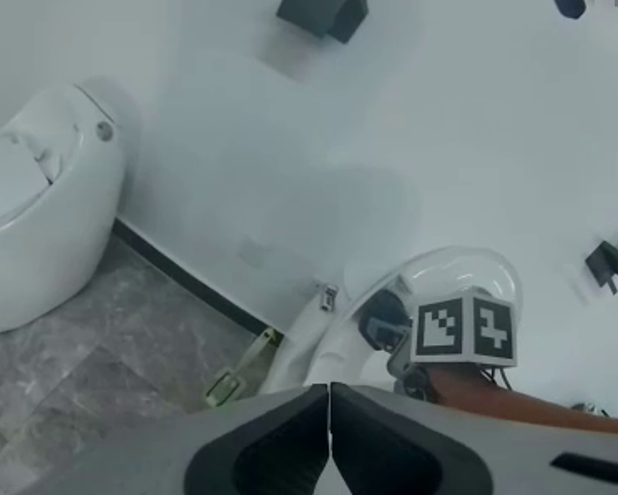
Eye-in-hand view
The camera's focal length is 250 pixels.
Q: How much farther off is the spot at pixel (225,289) than the spot at pixel (359,361)? Answer in metres. Number only.
A: 0.479
Q: How much farther off is the spot at pixel (102,241) than the spot at pixel (356,328)? Answer in metres. Number only.
A: 0.251
Q: What's the camera depth reading for the spot at pixel (255,110)? Answer in metres. Number only.
A: 0.654
Q: Q: distance between the spot at pixel (102,241) and the spot at pixel (356,328)? Answer in metres. Number only.
A: 0.802
Q: What's the depth of the spot at pixel (512,180) in this frame? Answer in metres. Number only.
A: 0.553
Q: How far away does the spot at pixel (298,161) sit from the point where this was shot? Answer in metres. Number only.
A: 0.684
Q: How far are the spot at pixel (512,180) and the spot at pixel (225,289) from each other? Answer in metres. Number only.
A: 1.011
